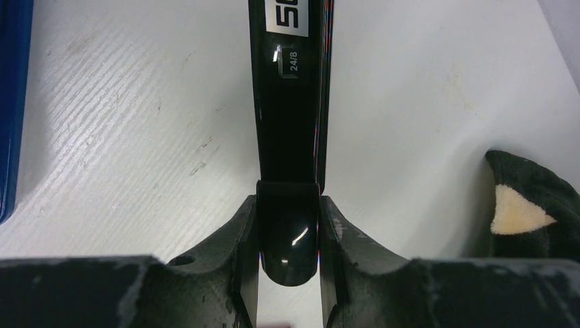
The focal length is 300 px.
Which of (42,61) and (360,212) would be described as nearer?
(42,61)

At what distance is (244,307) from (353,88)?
6.37 inches

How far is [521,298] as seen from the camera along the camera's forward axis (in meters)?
0.03

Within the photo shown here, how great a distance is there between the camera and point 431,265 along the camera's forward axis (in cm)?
3.3

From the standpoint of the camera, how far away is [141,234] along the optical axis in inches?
7.38

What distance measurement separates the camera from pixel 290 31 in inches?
4.04

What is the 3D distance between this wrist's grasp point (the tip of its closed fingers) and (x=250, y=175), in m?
0.06

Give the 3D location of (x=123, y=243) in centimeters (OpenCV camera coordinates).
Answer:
(-10.8, 5.0, 18.5)

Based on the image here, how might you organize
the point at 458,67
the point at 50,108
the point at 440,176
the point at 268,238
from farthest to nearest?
the point at 440,176
the point at 458,67
the point at 50,108
the point at 268,238

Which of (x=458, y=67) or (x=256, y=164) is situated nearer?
(x=256, y=164)

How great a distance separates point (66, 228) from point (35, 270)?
0.582ft

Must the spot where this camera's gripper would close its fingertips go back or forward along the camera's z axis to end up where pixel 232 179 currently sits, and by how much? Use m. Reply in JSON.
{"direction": "forward", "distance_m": 0.046}

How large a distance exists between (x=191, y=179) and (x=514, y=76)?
0.27 meters

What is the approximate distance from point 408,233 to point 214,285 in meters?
0.24

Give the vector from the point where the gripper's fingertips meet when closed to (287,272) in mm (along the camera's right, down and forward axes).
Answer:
(-1, 30, -15)

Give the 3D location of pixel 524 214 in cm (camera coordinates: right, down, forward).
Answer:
(17.7, 3.8, 22.5)

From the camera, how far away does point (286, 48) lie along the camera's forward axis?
104 millimetres

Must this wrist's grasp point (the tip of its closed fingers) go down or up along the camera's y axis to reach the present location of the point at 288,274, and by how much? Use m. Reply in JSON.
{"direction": "down", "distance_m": 0.032}

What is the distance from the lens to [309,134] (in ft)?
0.37

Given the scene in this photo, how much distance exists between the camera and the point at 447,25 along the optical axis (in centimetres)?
20.8

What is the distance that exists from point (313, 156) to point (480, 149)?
20.6cm

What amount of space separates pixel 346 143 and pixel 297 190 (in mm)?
101

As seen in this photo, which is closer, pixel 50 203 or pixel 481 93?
pixel 50 203

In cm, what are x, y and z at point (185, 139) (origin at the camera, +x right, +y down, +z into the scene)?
(-6.6, -1.6, 17.8)

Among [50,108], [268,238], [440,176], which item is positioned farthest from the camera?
[440,176]

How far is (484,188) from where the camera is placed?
271 millimetres

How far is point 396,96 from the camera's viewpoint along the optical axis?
0.699 ft
